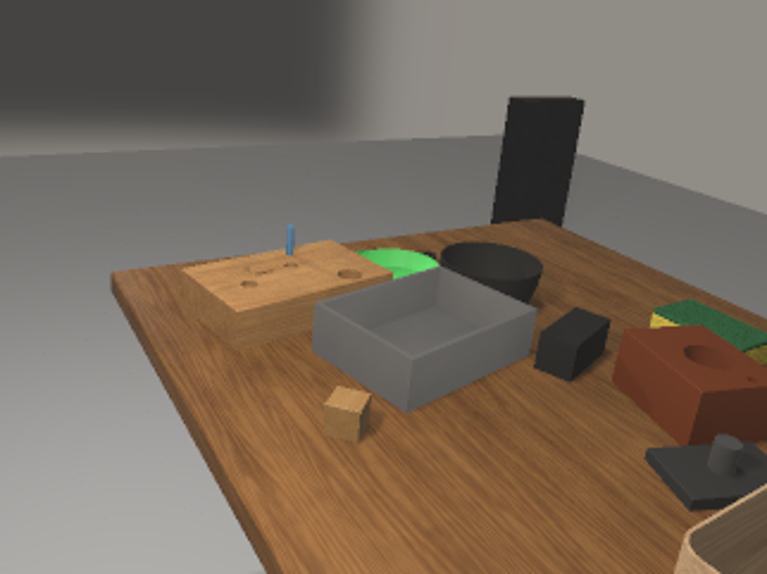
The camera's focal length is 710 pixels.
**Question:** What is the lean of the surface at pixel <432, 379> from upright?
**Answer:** 0°.

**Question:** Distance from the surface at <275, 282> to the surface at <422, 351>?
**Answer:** 18 centimetres.

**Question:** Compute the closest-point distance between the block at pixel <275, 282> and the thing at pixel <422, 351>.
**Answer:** 3 centimetres.

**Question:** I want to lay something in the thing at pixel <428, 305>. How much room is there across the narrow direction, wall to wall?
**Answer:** 13 centimetres.

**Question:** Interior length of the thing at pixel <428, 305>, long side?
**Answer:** 18 centimetres.

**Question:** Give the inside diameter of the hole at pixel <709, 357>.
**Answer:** 5 centimetres.

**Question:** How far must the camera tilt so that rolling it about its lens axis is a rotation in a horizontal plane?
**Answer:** 66°.

